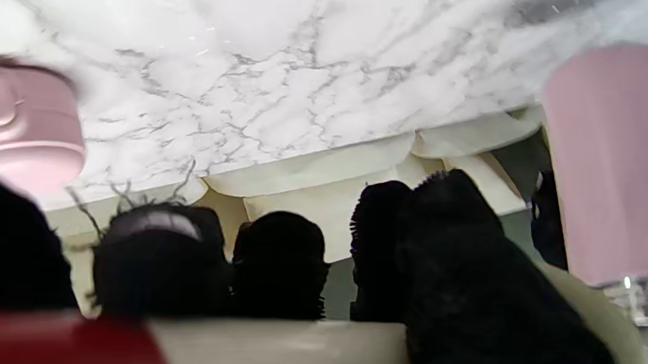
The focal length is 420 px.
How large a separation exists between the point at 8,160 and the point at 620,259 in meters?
0.291

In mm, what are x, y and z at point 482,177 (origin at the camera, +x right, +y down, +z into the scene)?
(333, -7, 947)

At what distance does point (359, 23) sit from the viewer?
0.261 metres

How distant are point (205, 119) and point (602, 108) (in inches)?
10.14

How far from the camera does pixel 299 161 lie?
2.381ft

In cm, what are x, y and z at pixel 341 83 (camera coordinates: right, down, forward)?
(1.3, -8.1, 35.2)

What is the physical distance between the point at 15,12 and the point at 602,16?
1.517 feet

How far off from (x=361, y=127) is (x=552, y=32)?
21.1 centimetres

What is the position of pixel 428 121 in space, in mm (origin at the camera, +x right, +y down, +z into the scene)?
(148, -87, 636)

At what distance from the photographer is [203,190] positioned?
63.4cm

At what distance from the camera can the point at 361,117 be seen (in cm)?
49.1

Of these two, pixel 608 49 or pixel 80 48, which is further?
pixel 608 49

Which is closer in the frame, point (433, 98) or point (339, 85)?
point (339, 85)

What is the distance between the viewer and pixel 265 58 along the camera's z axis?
26.0 centimetres

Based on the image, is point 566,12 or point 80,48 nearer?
point 80,48

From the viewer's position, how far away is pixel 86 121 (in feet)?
0.833

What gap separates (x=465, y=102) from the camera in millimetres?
592

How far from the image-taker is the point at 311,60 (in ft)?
0.942

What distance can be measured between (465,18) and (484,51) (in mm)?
96

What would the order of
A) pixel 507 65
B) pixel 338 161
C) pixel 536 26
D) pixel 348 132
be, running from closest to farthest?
pixel 536 26
pixel 507 65
pixel 348 132
pixel 338 161

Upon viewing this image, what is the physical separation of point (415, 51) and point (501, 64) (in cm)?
16.5

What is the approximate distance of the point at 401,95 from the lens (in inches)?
17.78

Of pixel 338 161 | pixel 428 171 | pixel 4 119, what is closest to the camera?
pixel 4 119
